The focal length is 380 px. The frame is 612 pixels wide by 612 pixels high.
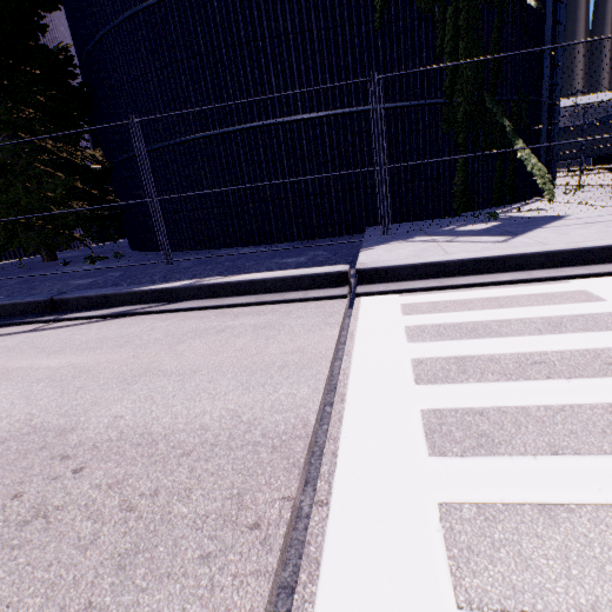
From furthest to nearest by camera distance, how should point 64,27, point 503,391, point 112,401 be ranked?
1. point 64,27
2. point 112,401
3. point 503,391

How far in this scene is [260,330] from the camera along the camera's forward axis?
3974 mm

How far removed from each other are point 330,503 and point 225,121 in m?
9.95

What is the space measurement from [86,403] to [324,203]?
7886 mm

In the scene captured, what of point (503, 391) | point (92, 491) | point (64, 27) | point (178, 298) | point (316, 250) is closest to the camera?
point (92, 491)

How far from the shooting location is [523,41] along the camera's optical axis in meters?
9.95

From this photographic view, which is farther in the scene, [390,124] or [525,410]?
[390,124]

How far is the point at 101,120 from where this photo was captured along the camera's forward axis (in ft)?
41.4

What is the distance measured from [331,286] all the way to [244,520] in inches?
145

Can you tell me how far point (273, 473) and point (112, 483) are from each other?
85 centimetres

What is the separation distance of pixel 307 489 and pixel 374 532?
610 millimetres

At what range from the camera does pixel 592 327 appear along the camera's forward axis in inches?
114

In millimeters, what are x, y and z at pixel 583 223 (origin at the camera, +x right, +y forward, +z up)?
(4622, 6065, 1378)

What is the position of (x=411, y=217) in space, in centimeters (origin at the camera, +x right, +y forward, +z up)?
(282, 991, 236)

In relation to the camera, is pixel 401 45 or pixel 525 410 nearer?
pixel 525 410

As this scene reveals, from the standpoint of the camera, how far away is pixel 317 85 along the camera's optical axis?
8.96 metres

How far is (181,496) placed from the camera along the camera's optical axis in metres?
1.82

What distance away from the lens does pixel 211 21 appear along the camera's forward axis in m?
9.01

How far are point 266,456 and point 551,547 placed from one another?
1295 mm

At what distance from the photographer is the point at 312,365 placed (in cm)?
298

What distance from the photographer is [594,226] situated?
18.4ft

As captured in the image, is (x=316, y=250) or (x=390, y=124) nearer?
(x=316, y=250)

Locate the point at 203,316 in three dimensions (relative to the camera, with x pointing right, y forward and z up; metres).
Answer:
(-1.28, 4.81, -0.13)
